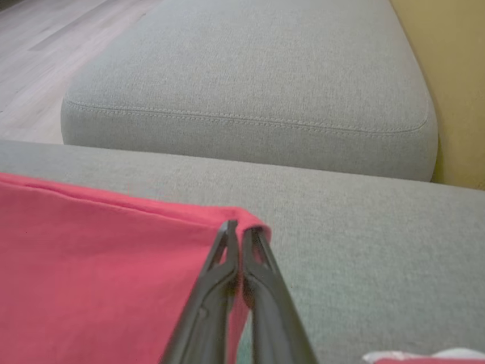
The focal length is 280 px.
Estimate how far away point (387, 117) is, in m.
0.33
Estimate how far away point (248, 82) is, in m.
0.36
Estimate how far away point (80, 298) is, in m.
0.15
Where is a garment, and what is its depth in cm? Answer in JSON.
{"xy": [36, 272], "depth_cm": 16.8}
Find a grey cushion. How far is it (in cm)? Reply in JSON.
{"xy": [262, 71], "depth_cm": 36.9}
